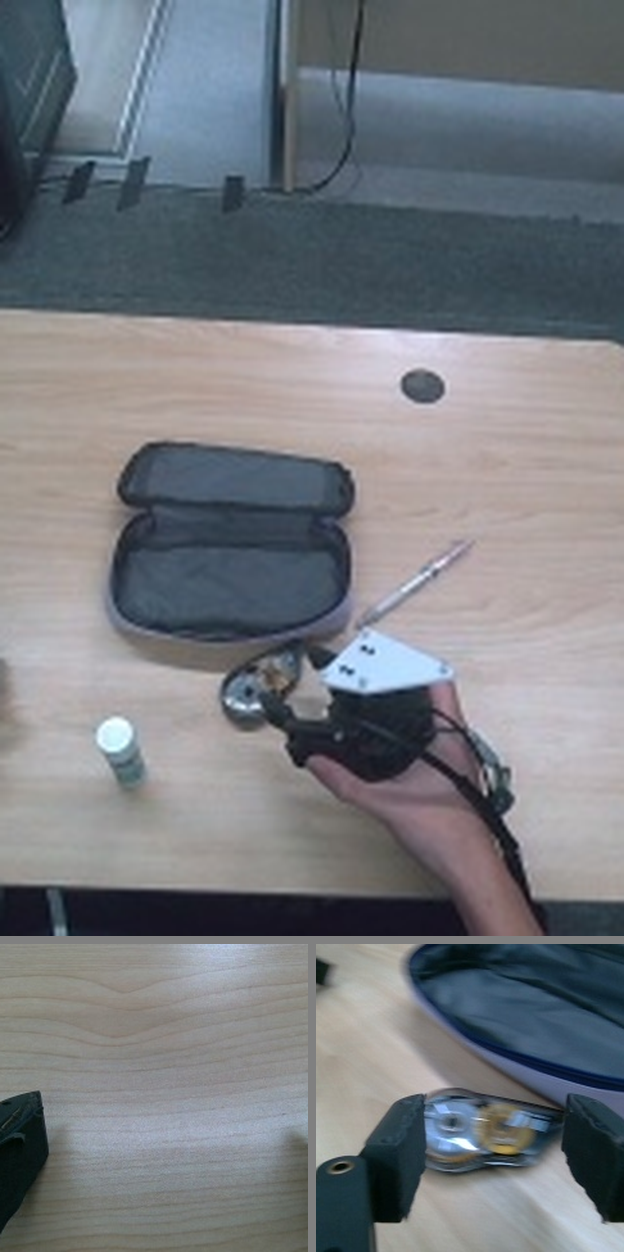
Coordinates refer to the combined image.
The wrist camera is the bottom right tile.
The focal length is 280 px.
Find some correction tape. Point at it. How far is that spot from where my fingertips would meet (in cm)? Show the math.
Where the fingertips would meet: pixel (494, 1114), depth ≈ 11.2 cm
Correction tape: pixel (489, 1130), depth ≈ 14.9 cm
Forward = object depth - fingertip depth = 14.9 - 11.2 = 3.7 cm
Right of the fingertips ≈ 0.1 cm
Down from the fingertips ≈ 1.1 cm
Straight-line distance = √(forward² + right² + down²) = √(3.7² + 0.1² + 1.1²) = 3.9 cm
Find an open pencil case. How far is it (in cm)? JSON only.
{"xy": [586, 1021], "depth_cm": 20.6}
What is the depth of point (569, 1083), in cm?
13.3
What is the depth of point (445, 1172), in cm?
15.0
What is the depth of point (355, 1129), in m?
0.170
